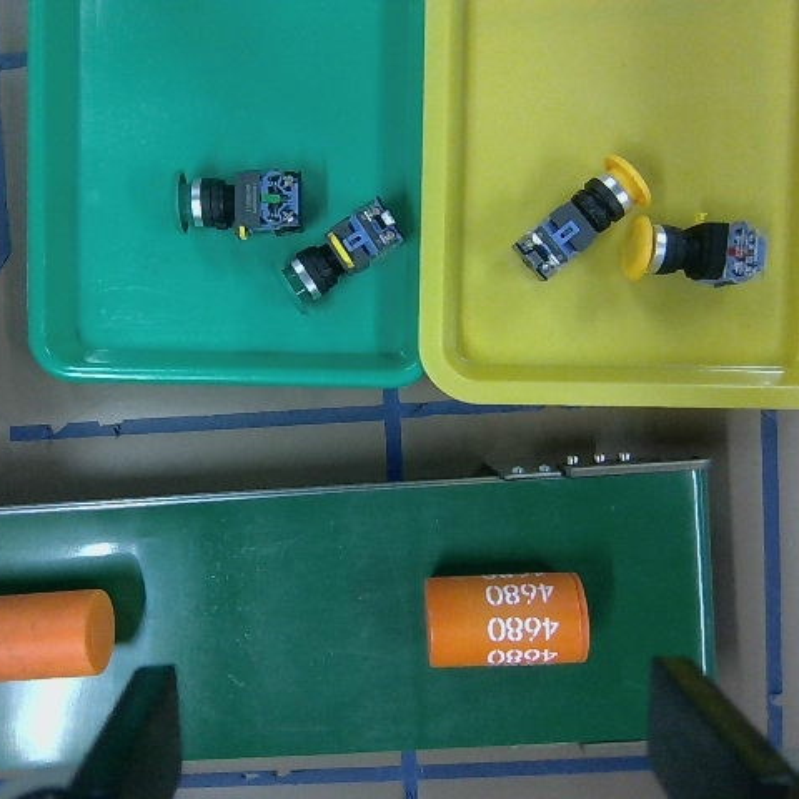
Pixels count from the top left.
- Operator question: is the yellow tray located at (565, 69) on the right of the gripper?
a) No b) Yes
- b
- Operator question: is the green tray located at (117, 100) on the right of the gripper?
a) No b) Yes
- a
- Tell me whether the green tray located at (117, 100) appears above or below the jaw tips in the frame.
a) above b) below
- a
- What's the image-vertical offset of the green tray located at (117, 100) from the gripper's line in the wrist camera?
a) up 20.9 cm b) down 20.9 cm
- a
